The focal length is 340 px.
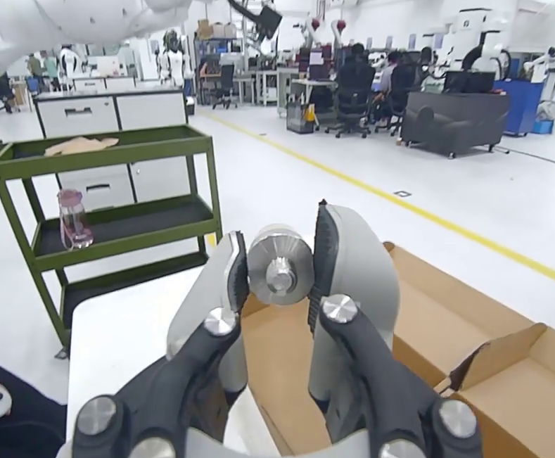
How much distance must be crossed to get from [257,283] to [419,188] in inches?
107.79

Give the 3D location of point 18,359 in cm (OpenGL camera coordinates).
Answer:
(-104.3, -52.1, -134.1)

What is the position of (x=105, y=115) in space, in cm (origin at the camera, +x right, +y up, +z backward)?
(-84.1, 54.9, -164.4)

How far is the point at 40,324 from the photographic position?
4.992ft

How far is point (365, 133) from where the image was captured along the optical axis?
4394 mm

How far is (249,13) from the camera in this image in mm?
538

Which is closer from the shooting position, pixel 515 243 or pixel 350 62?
pixel 515 243

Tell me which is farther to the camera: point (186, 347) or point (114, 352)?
point (114, 352)

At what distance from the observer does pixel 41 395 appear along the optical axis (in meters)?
0.728

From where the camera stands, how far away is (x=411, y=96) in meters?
3.647

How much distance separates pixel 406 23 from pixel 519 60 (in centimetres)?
204.5

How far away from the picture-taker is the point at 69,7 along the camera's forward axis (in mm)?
461

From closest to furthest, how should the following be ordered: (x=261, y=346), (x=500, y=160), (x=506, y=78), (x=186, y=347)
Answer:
(x=186, y=347) < (x=261, y=346) < (x=500, y=160) < (x=506, y=78)

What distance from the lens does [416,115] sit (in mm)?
3638

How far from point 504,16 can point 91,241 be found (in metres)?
4.209

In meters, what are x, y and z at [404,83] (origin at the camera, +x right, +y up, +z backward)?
(1.592, 1.870, -4.203)

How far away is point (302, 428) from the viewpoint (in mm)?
421

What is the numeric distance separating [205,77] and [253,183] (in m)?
3.671

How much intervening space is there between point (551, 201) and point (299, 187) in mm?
1885

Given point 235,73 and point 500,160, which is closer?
point 500,160

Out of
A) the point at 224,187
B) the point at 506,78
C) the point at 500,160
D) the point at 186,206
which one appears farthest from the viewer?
the point at 506,78

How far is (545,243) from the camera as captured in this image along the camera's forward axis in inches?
71.27

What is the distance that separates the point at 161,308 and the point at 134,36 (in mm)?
473
